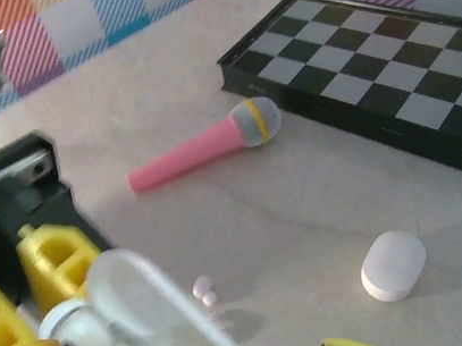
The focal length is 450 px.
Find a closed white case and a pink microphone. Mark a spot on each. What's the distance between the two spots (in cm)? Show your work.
Closed white case: pixel (393, 264), depth ≈ 35.2 cm
Pink microphone: pixel (200, 146), depth ≈ 47.7 cm
Offset in the image plane ≈ 18.3 cm
Depth offset = 47.7 − 35.2 = 12.5 cm
Straight-line distance = √(offset in the image plane² + depth offset²) = √(18.3² + 12.5²) = 22.2 cm
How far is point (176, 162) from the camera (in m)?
0.480
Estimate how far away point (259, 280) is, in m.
0.396
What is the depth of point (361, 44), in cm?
50.7
